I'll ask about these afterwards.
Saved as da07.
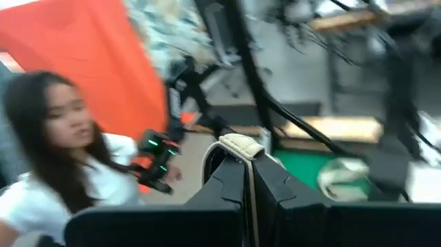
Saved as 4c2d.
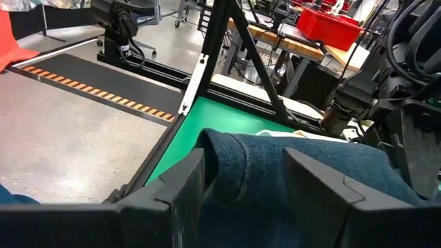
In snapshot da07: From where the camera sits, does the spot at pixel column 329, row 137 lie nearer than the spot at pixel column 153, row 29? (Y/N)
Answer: Y.
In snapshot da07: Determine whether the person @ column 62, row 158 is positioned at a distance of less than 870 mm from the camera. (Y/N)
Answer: Y.
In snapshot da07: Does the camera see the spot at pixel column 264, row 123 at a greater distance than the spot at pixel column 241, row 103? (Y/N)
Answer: N.
